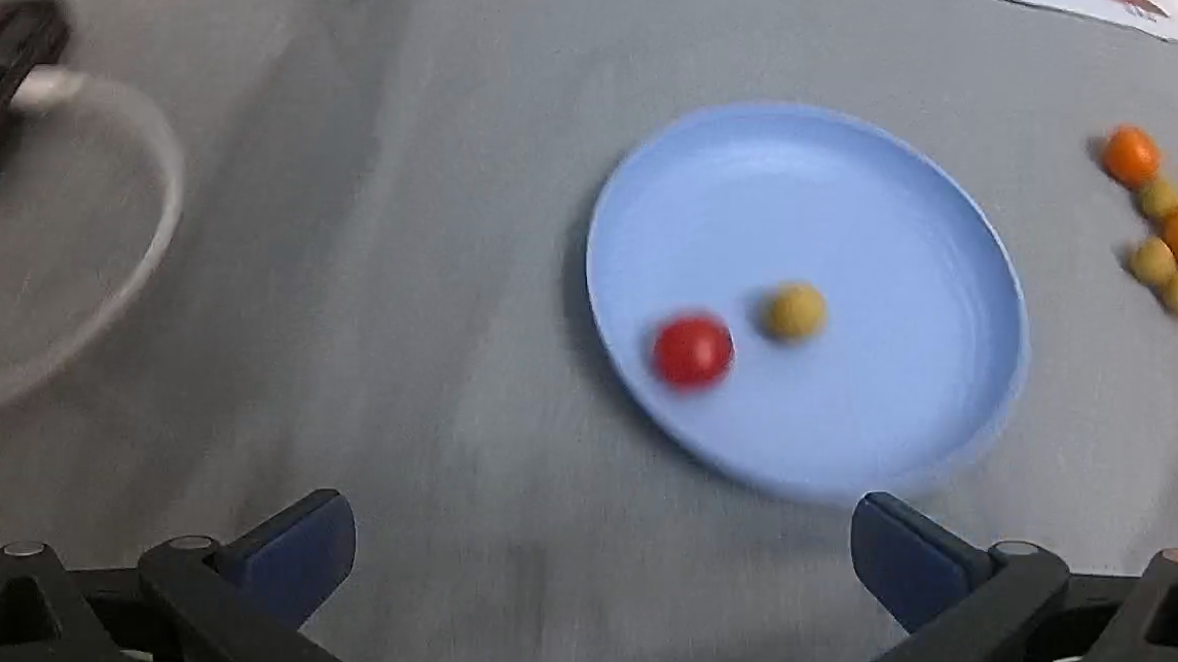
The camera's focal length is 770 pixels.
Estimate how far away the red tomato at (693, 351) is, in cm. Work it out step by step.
True size: about 3.1 cm
Opposite edges: (653, 351), (733, 351)
Size in pixels = 733 - 653 = 80 px
Depth = focal length * true size / size in pixels = 770 * 3.1 / 80 = 29.8 cm
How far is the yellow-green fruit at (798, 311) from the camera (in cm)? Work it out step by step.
True size: about 2.7 cm
Opposite edges: (763, 311), (826, 311)
Size in pixels = 826 - 763 = 63 px
Depth = focal length * true size / size in pixels = 770 * 2.7 / 63 = 33.0 cm
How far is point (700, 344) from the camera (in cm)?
29.1
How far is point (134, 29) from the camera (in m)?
0.203
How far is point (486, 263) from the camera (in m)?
0.334
